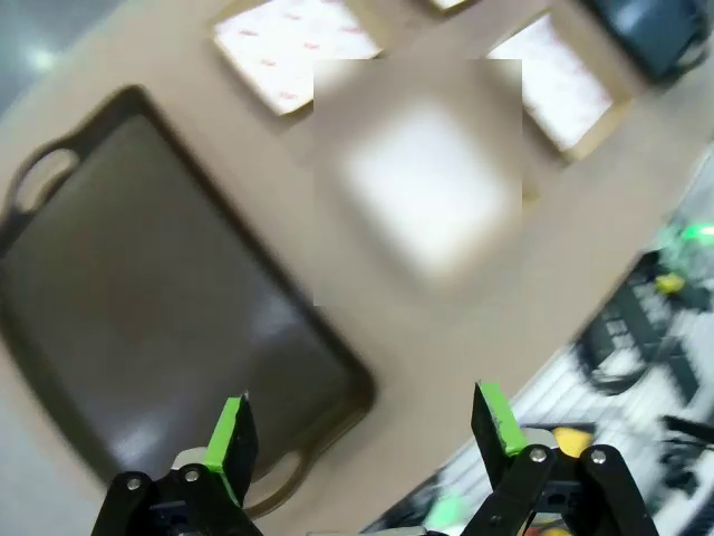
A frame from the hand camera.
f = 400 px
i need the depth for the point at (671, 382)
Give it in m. Roughly 0.560 m from the viewpoint.
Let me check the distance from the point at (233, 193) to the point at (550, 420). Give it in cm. Around 52.9 cm.
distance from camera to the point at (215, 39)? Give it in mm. 349 mm, roughly.
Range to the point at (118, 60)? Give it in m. Looks like 0.349 m.
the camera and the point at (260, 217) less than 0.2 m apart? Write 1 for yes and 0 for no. 0
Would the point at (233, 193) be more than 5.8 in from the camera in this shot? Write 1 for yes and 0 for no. 1
